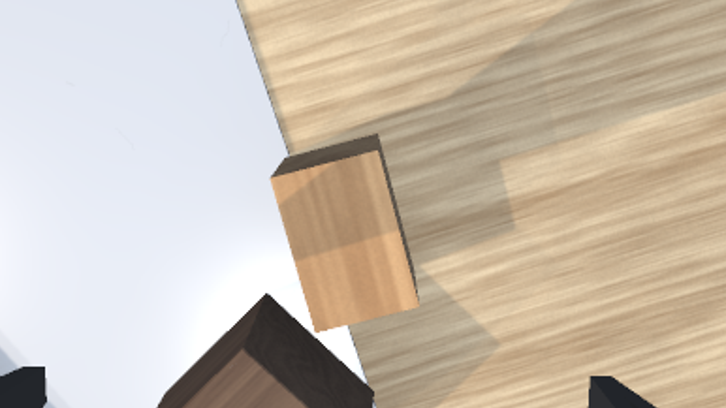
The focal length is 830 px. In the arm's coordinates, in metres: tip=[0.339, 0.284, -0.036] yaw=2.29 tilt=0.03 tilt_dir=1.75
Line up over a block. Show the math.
Block: at (345, 234)
Where the gripper would land: (329, 316)
Error right in the image ≈ 0.003 m
Error up in the image ≈ 0.019 m
Image right, in the arm's axes = (cos(yaw), sin(yaw)) = (cos(2.29), sin(2.29)) = (-0.659, 0.752)
Image up, in the arm's axes = (-sin(yaw), cos(yaw)) = (-0.752, -0.659)
Move = error right × image right + error up × image up = 0.003 × (-0.659, 0.752) + 0.019 × (-0.752, -0.659) = (-0.016, -0.010) m
New position = tip + move = (0.339, 0.284) + (-0.016, -0.010) = (0.323, 0.274) m
Distance to move = √((-0.016)² + (-0.010)²) = 0.019 m
Lined up before moving (within 0.02 m)? 0.019 < 0.02, so yes
